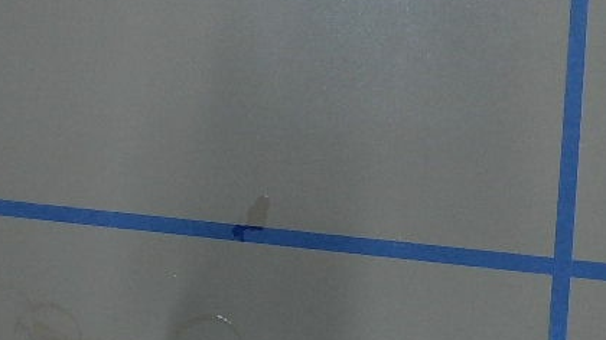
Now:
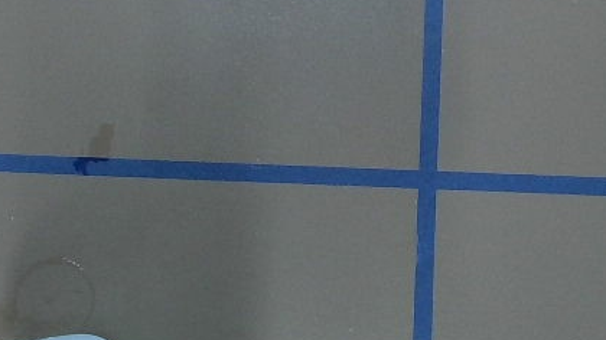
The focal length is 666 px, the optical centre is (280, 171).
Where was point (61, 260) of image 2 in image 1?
[215, 317]
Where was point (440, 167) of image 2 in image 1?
[575, 257]
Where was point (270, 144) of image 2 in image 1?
[412, 224]
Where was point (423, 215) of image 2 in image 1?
[556, 300]
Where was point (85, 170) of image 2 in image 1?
[242, 237]
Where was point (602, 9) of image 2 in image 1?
out of view
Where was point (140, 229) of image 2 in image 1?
[288, 295]
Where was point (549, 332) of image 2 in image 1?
out of view
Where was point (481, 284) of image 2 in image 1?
out of view
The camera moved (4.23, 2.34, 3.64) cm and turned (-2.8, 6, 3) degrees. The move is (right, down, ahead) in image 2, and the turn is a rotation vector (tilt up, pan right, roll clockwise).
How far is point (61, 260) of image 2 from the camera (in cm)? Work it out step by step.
Same point in image 1: (215, 317)
Lens distortion: small
Without the rotation = (215, 317) rotated by (2.8, -6, -3) degrees = (152, 290)
Disparity in x = 152 − 61 = 91 px
Pixels from centre = 152 − 280 = -128 px
Depth = (focal length × move right − pixels from centre × move ahead) ÷ disparity = (666 × 4.23 − (-128) × 3.64) ÷ 91 = (2817.18 − (-465.92)) ÷ 91 = 3283.1 ÷ 91 = 36.1 cm
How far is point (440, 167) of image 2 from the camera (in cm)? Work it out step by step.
Same point in image 1: (575, 257)
Lens distortion: small
Without the rotation = (575, 257) rotated by (2.8, -6, -3) degrees = (497, 208)
Disparity in x = 497 − 440 = 57 px
Pixels from centre = 497 − 280 = 217 px
Depth = (focal length × move right − pixels from centre × move ahead) ÷ disparity = (666 × 4.23 − 217 × 3.64) ÷ 57 = (2817.18 − 789.88) ÷ 57 = 2027.3 ÷ 57 = 35.6 cm
